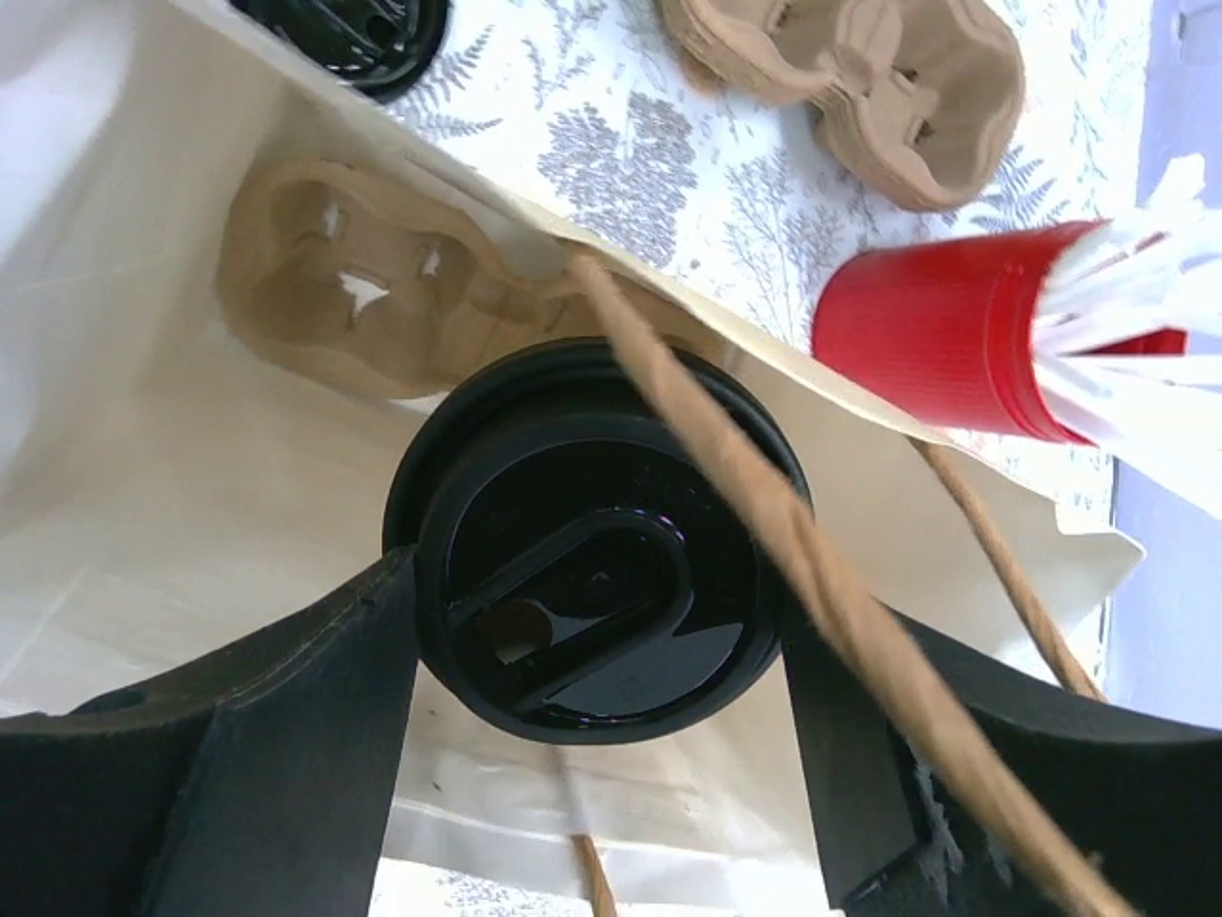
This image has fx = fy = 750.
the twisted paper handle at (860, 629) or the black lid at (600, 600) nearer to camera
The twisted paper handle.
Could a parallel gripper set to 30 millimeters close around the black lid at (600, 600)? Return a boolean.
False
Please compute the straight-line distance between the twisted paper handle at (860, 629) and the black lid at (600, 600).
5.8 centimeters.
